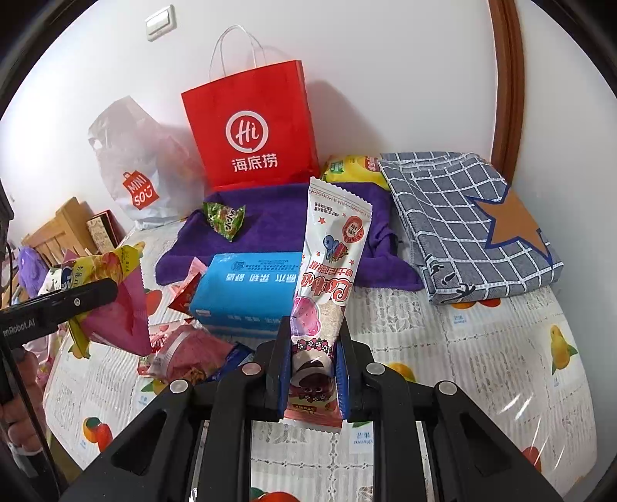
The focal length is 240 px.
(1) The tall white snack packet at (x=328, y=278): less than 2 inches from camera?
A) No
B) Yes
Solution: A) No
(2) Say whether the blue tissue pack at (x=243, y=290) sits closer to the lens than pixel (x=332, y=450) does.
A) No
B) Yes
Solution: A) No
(3) How far is pixel (x=481, y=275) from me, looking through this camera?
A) 9 inches
B) 13 inches
Solution: A) 9 inches
